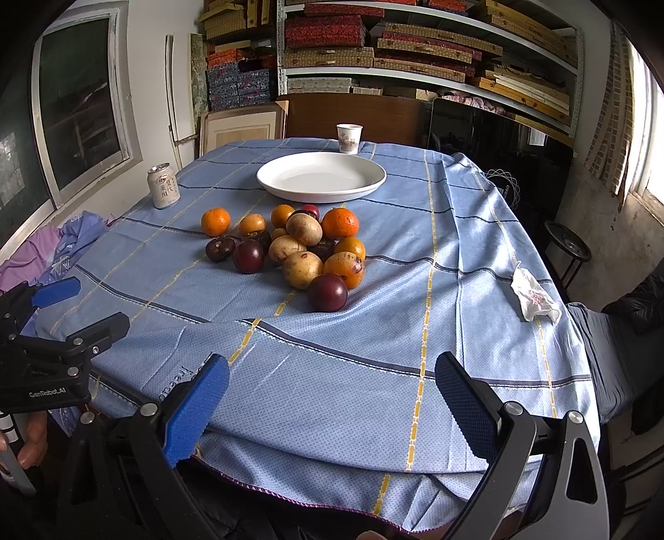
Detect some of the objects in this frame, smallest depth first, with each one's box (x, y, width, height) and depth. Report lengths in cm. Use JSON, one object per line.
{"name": "crumpled white tissue", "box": [511, 261, 50, 62], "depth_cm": 25.4}
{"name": "brown potato", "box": [283, 251, 40, 39], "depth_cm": 26.7}
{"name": "brown potato", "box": [286, 213, 37, 33], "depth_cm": 28.3}
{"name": "brown potato", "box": [268, 235, 38, 29], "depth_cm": 28.8}
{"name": "white beverage can", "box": [147, 162, 33, 47], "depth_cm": 41.9}
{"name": "white oval plate", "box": [256, 152, 130, 52], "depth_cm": 51.4}
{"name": "white paper cup", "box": [337, 124, 26, 31], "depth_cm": 62.3}
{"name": "wooden picture frame", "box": [200, 101, 88, 55], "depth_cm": 130.6}

